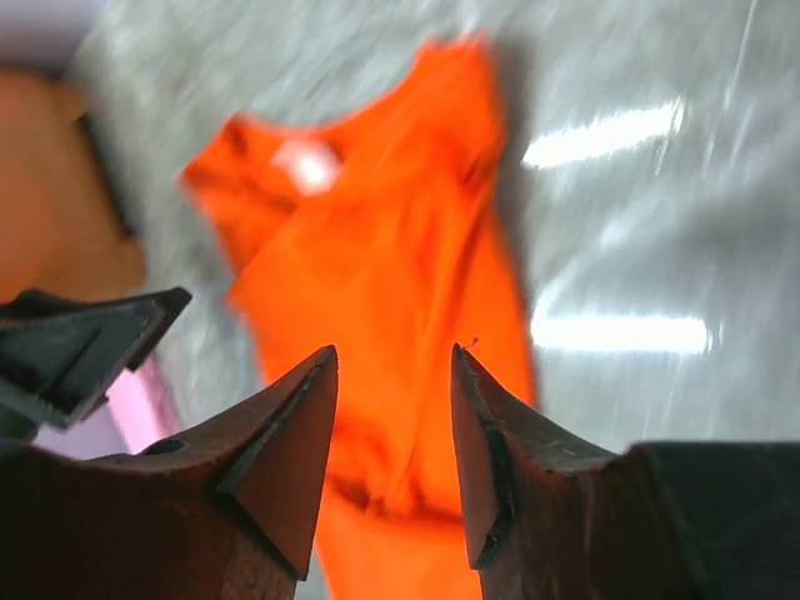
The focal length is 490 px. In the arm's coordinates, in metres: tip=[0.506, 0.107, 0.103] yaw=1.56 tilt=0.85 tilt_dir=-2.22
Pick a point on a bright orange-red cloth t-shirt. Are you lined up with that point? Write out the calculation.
Bright orange-red cloth t-shirt: at (388, 265)
Going straight down, the gripper lands at: (536, 280)
Offset right in the image ~ -0.070 m
Offset up in the image ~ -0.006 m, ignoring height (the point only appears above the landing spot because of the viewpoint)
Image right, in the arm's axes = (cos(yaw), sin(yaw)) = (cos(1.56), sin(1.56)) = (0.011, 1.000)
Image up, in the arm's axes = (-sin(yaw), cos(yaw)) = (-1.000, 0.011)
Move = offset right * image right + offset up * image up = -0.070 * (0.011, 1.000) + (-0.006) * (-1.000, 0.011) = (0.005, -0.070) m
New position = tip + move = (0.506, 0.107) + (0.005, -0.070) = (0.511, 0.037) m
Distance to move = sqrt(0.005**2 + (-0.070)**2) = 0.070 m
Lined up (within 0.02 m)? 0.070 >= 0.02, so no
